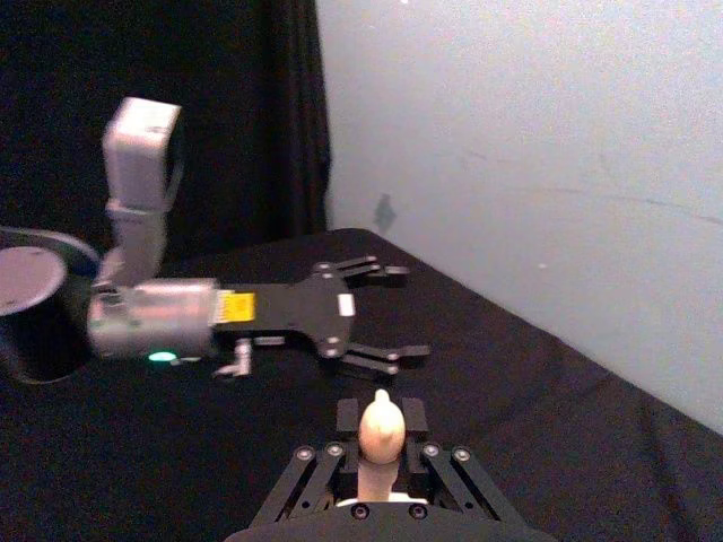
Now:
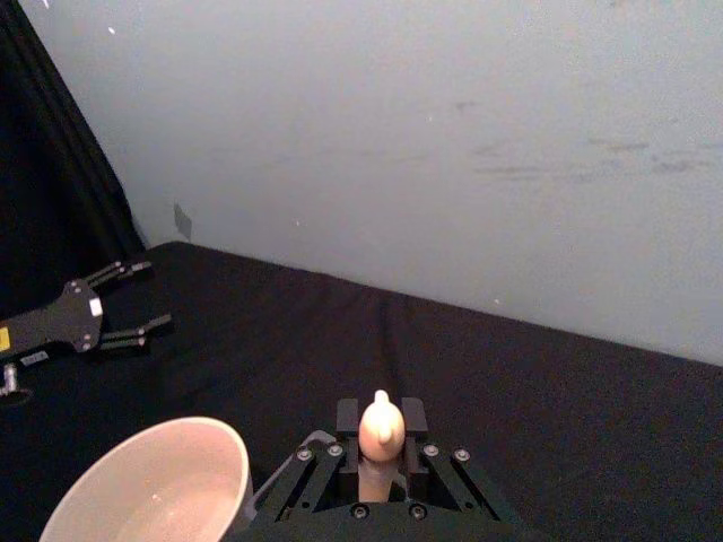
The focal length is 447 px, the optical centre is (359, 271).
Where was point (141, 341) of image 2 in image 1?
[391, 369]
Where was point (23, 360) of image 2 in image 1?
[258, 339]
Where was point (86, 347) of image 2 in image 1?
[330, 352]
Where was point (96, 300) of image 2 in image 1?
[346, 296]
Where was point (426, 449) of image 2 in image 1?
on the gripper
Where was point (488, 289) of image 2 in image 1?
out of view
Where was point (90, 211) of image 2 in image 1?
[296, 175]
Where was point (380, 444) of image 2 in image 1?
moved
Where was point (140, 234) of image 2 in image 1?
[328, 210]
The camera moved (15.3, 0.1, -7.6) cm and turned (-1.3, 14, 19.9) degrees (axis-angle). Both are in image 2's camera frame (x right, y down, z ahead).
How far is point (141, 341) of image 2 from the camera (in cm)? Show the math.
Same point in image 1: (391, 369)
Lens distortion: small
Corrected for the turn = (391, 369) rotated by (1.3, -14, -19.9) degrees = (313, 361)
Shift in x = 313 - 141 = 172 px
Pixels from centre = 313 - 359 = -46 px
Depth = (focal length * move right - pixels from centre * move ahead) / shift = (447 * 15.3 - (-46) * (-7.6)) / 172 = (6839.1 - 349.6) / 172 = 6489.5 / 172 = 37.7 cm
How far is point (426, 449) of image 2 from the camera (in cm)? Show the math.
Same point in image 1: it moves with the camera, so can't triangulate
Depth ~ 13.7 cm
